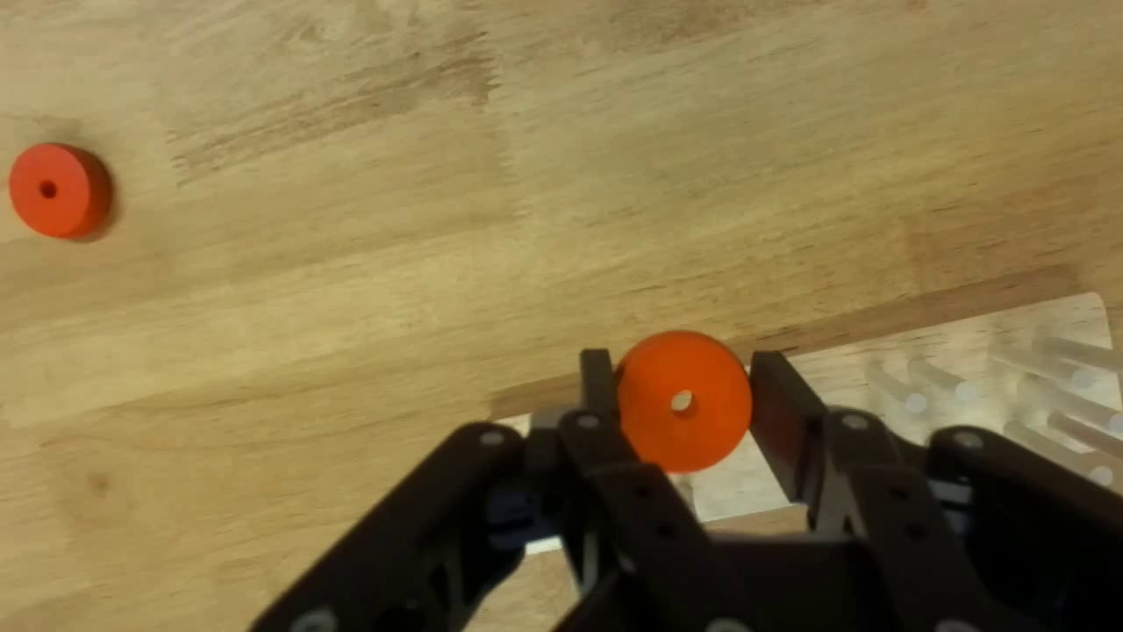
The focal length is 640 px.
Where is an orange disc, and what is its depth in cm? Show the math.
Pixel: (684, 393)
Edges: (676, 331), (694, 471)
Size in pixels = sqrt((694 - 676)**2 + (471 - 331)**2) = 141 px
True size ~ 3.5 cm
Depth = focal length * true size / size in pixels = 640 * 3.5 / 141 = 15.9 cm
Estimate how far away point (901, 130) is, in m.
0.224
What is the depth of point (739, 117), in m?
0.229
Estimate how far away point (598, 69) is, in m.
0.233
